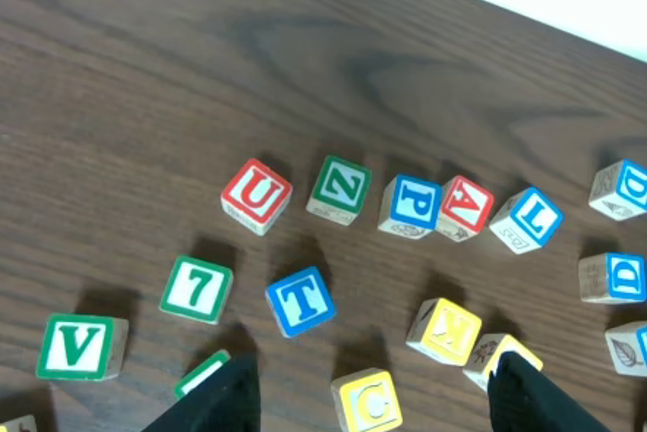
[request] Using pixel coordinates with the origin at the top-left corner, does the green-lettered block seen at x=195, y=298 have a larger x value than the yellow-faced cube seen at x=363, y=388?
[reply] no
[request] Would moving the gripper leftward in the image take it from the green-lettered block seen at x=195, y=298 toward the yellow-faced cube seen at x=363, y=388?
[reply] no
